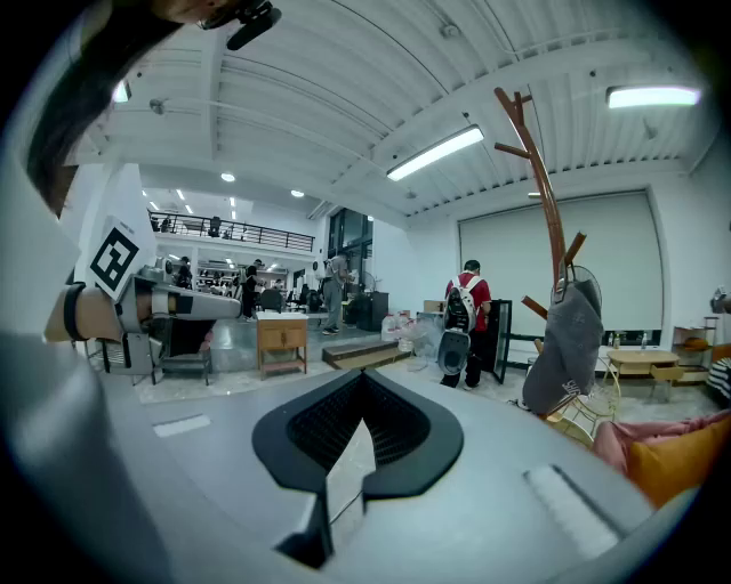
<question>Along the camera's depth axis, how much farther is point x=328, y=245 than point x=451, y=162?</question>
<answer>about 4.76 m</answer>
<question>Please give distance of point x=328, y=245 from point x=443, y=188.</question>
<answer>about 4.99 m</answer>
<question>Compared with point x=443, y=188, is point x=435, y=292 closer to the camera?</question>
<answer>no</answer>
